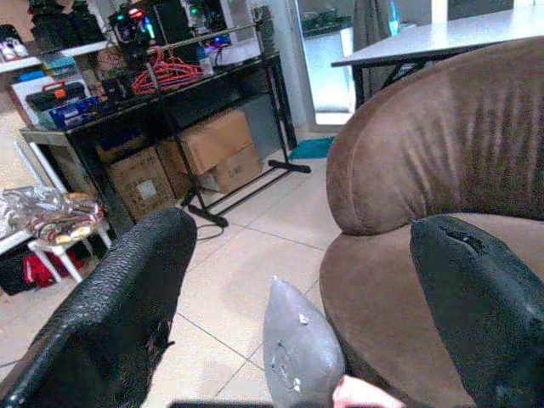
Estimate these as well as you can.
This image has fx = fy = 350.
point [483, 70] vs point [408, 353], which is further away
Reply in plain English.
=> Looks like point [483, 70].
Depth to point [524, 292], please. Reply in plain English.
=> Maybe 6.4 centimetres.
is point [506, 352] closer than 10 centimetres to the camera
Answer yes or no.
=> yes
Depth of point [476, 117] minus depth of point [138, 286]? Reply in plain English.
=> That's about 68.8 centimetres.
Point [506, 352] from point [280, 392], distance? Reply in plain English.
=> Around 68.3 centimetres.
Give me the range from the camera to point [280, 392]. Reply in plain English.
=> Somewhere near 65.8 centimetres.
Based on this photo, what's the distance between point [138, 286] and point [524, 292]? Reply in plain English.
=> They're about 7.3 centimetres apart.
